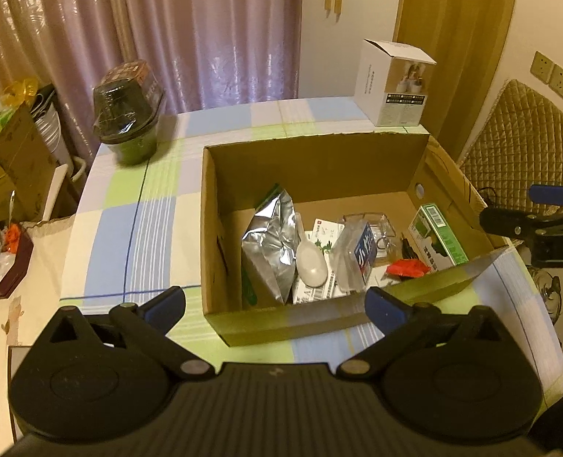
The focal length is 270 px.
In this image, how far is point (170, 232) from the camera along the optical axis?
386 millimetres

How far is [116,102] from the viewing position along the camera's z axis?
1.189ft

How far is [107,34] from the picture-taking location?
70.9cm

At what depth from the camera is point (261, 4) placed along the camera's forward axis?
2.807ft

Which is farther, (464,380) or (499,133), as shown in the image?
(499,133)

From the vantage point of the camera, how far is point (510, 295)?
12.85 inches

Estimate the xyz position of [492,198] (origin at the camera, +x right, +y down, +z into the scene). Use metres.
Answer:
(0.741, -0.103, 0.744)

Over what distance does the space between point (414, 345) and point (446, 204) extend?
1.146ft

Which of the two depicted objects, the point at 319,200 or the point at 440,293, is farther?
the point at 319,200

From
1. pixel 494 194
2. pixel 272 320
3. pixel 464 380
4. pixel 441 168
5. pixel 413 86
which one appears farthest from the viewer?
pixel 494 194

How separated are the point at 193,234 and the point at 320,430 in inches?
14.56

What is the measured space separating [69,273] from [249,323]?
1.086ft

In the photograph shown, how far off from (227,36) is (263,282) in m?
1.115

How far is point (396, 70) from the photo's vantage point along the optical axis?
0.440 m

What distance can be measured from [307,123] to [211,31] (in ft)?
2.607

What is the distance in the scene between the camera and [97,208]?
41.3 centimetres

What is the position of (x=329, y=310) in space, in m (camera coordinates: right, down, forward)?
(0.042, 0.073, 0.234)

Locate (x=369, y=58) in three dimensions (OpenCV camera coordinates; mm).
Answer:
(190, -366, 485)

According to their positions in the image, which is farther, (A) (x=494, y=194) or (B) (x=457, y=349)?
(A) (x=494, y=194)

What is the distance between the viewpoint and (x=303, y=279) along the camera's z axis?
0.992 feet

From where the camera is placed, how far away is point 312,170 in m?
0.361

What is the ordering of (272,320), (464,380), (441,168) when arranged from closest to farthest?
1. (464,380)
2. (272,320)
3. (441,168)

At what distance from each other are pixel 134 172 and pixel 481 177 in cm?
104.7
